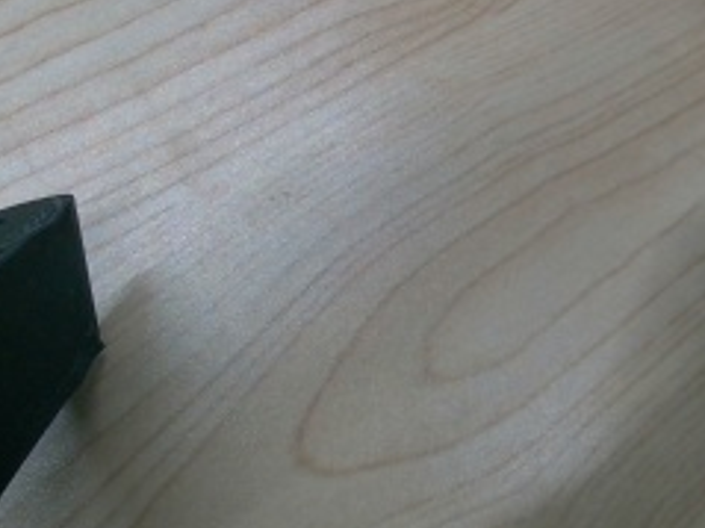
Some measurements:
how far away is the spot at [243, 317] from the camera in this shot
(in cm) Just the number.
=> 10.6
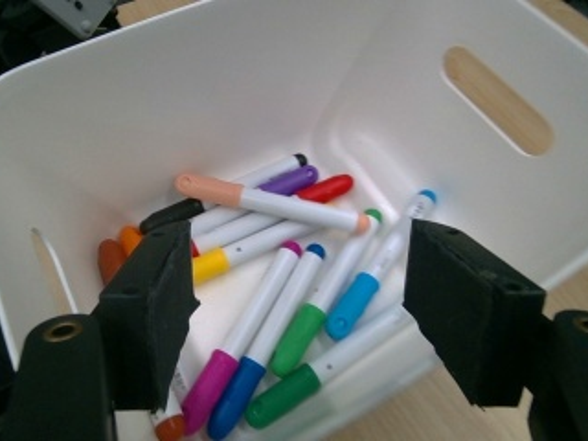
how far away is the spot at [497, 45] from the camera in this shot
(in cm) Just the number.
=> 22.1
